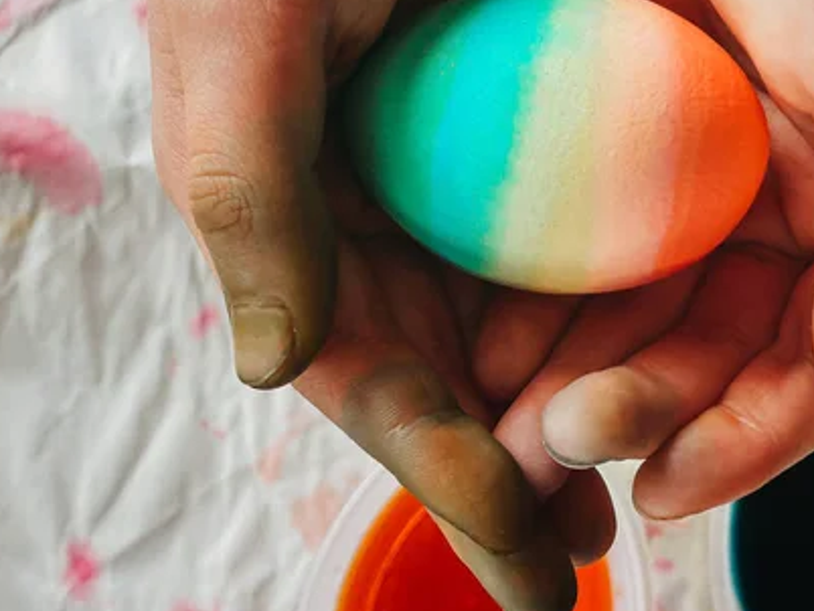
How much distance separates the camera from the dyed easter egg at x=559, y=134? [inches] Just the number.
8.6
